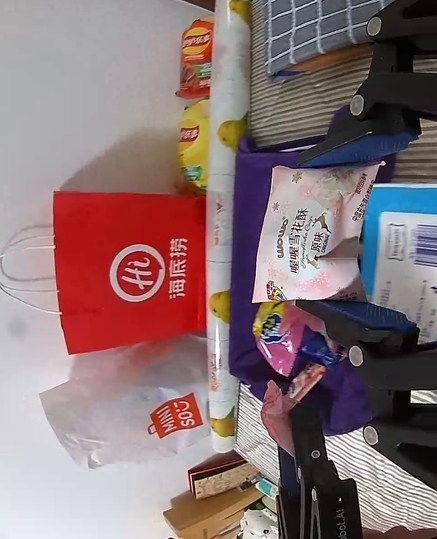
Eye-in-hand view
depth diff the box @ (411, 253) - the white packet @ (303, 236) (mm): 73
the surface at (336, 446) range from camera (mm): 304
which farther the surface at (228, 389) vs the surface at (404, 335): surface at (228, 389)
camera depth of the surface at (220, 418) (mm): 453
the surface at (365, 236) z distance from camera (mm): 204
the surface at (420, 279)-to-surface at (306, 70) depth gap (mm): 104
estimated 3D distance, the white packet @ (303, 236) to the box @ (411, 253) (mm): 134
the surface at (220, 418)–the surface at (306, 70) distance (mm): 558
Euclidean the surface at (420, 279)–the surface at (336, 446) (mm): 276
